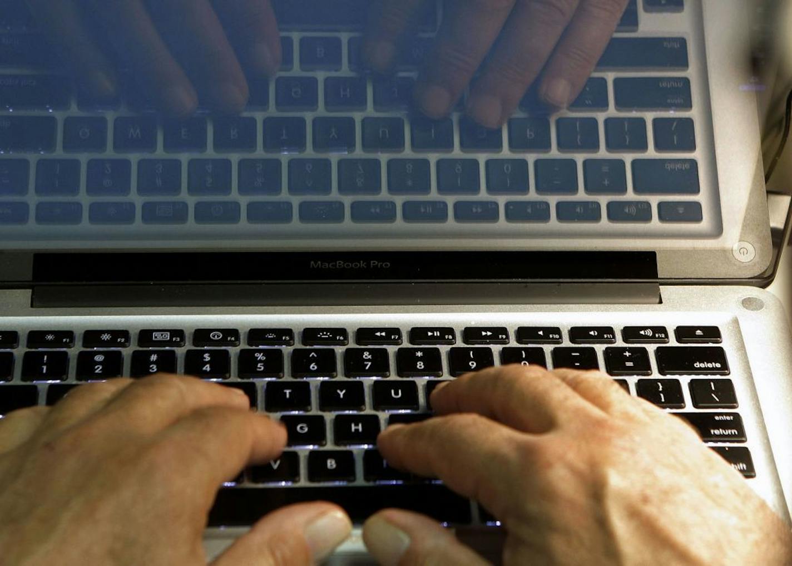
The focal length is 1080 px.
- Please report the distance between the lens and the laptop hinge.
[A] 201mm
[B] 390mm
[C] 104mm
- B
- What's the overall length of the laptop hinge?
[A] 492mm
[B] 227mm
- B
